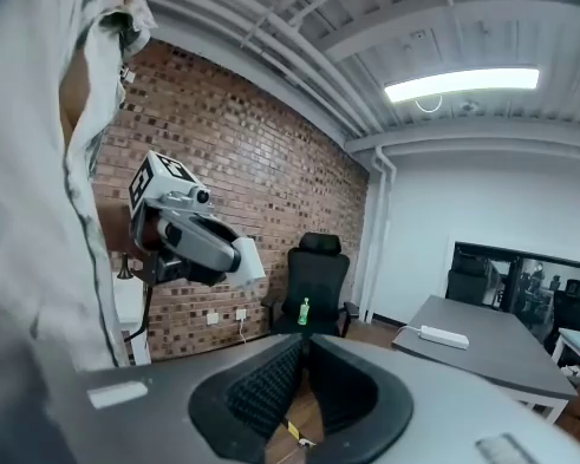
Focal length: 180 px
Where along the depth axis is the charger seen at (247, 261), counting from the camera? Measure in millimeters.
Approx. 143 mm.
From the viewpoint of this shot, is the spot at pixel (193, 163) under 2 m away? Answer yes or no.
Yes.
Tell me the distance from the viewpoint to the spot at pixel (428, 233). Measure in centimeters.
Approx. 187.5 cm.
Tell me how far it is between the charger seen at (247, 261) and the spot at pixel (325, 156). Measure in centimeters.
Approx. 203.6 cm.
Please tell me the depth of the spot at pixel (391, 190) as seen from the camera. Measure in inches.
Approx. 86.7 in.
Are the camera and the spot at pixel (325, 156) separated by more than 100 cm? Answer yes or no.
Yes.
